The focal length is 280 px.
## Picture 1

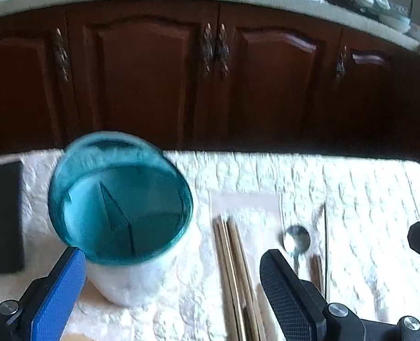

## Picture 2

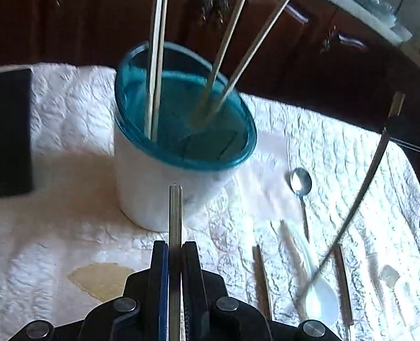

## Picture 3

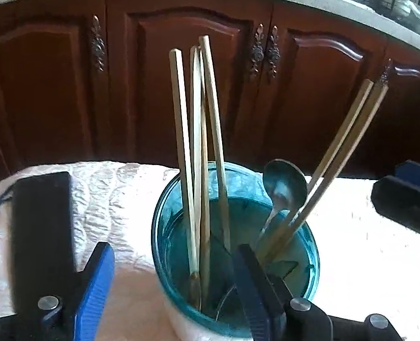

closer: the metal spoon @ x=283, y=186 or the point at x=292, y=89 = metal spoon @ x=283, y=186
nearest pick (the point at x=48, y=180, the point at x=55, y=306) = point at x=55, y=306
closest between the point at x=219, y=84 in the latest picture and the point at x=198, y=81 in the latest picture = point at x=198, y=81 in the latest picture
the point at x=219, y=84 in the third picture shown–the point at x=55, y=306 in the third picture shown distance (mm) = 724
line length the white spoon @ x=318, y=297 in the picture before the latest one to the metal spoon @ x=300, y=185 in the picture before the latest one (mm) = 166
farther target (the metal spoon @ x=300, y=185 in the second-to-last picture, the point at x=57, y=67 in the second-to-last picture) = metal spoon @ x=300, y=185 in the second-to-last picture
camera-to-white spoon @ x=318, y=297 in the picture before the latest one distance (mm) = 281
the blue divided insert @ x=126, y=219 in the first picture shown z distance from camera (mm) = 249
